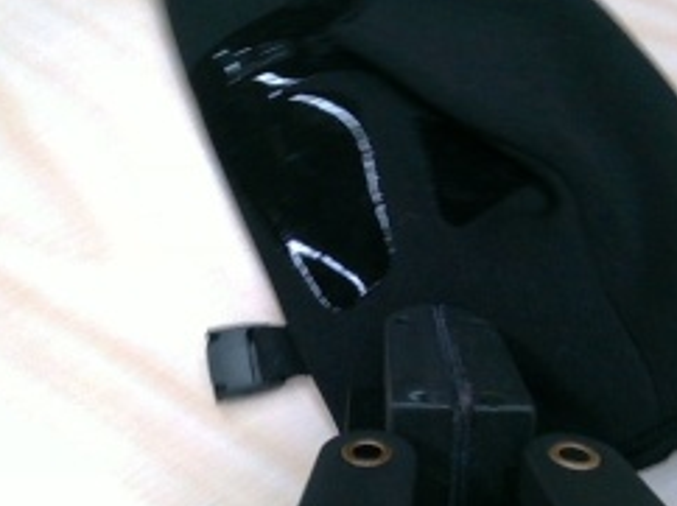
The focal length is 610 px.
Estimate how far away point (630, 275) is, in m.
0.11
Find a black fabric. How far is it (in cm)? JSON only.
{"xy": [566, 185], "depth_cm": 11.6}
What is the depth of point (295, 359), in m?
0.10
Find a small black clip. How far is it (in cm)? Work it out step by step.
Pixel: (244, 356)
Edge pixels: (247, 325), (260, 388)
Apparent span = √((260 - 247)² + (388 - 325)²) = 64 px
Real span ≈ 1.3 cm
Depth = focal length × real span / apparent span = 610 × 1.3 / 64 = 12.4 cm
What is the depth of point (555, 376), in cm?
9.8
